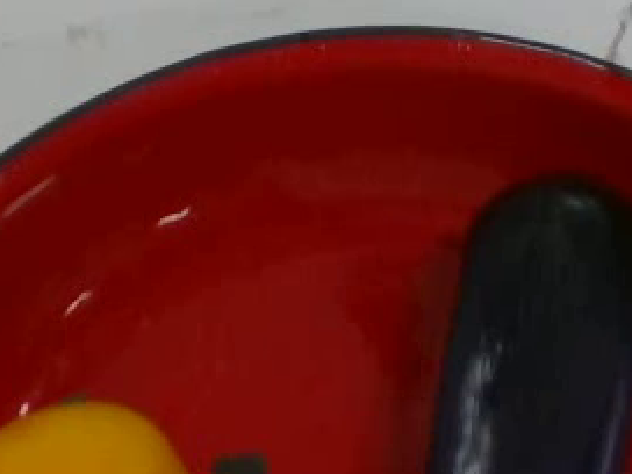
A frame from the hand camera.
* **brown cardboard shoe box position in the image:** not found
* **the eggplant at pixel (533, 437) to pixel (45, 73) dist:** 6.0 inches
